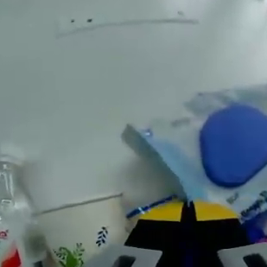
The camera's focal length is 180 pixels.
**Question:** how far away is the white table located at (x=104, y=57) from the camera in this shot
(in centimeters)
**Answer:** 24.6 cm

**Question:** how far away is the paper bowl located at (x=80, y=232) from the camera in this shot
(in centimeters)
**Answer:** 14.9 cm

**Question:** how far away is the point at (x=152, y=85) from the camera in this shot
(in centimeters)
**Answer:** 23.1 cm

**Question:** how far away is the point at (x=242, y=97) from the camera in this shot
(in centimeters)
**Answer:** 17.8 cm

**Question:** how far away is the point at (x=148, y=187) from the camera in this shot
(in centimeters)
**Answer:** 17.4 cm

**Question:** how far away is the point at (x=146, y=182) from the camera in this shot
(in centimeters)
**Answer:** 17.6 cm

